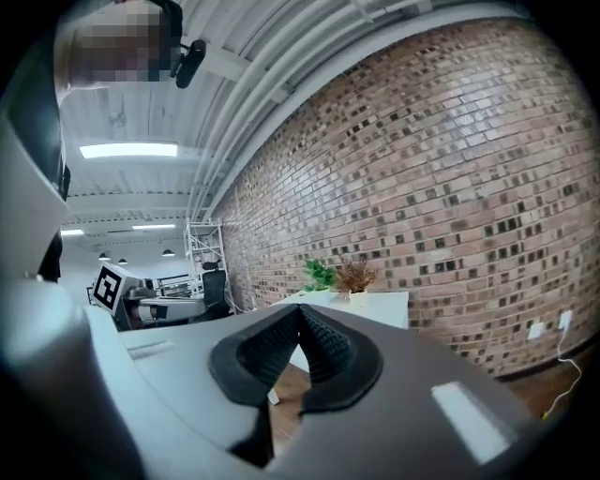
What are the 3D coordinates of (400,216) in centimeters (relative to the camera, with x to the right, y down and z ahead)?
(51.2, -10.4, 64.2)

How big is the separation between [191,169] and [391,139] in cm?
300.3

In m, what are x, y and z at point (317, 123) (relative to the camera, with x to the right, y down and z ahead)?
(0.123, -0.883, 0.931)

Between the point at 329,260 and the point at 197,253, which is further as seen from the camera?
the point at 197,253

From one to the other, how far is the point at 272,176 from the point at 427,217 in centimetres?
130.6

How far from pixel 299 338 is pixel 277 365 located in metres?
0.028

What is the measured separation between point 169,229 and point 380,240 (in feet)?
16.534

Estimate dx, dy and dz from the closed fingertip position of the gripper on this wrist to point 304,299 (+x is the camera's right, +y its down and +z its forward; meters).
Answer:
(0.025, 0.384, 0.821)

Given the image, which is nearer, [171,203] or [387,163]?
[387,163]

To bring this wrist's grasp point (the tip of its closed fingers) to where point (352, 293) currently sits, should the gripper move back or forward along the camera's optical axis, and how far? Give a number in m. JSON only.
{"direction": "forward", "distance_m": 0.546}

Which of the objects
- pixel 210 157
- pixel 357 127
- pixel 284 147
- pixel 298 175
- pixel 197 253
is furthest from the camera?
pixel 197 253

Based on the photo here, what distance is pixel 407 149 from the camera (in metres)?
0.570

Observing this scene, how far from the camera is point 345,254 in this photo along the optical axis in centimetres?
87.6

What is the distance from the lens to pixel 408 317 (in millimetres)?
613

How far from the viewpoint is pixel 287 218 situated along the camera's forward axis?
4.016 feet

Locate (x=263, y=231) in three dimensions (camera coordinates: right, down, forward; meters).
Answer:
(-0.405, -0.055, 1.490)

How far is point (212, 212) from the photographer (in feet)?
9.853

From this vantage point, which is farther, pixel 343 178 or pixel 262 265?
pixel 262 265

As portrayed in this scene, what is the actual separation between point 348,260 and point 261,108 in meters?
1.590

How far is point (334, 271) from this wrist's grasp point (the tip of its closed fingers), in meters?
0.738

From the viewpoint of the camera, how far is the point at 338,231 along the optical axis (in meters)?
0.898

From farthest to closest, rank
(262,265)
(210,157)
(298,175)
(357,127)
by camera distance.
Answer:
(210,157), (262,265), (298,175), (357,127)

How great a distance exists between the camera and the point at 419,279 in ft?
1.921

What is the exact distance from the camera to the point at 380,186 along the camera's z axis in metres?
0.699

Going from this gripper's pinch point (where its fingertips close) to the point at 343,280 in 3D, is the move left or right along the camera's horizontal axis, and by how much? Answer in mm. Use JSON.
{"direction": "right", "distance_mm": 216}

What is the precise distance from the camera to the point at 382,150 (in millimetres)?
659

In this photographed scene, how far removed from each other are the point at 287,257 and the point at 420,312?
1.051 metres
